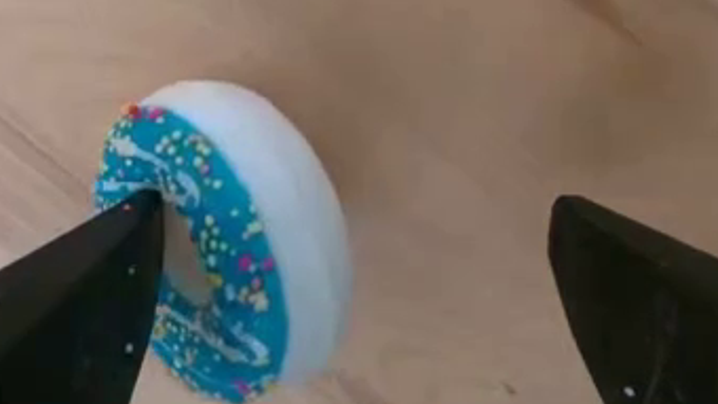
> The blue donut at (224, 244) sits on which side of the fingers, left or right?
Left.
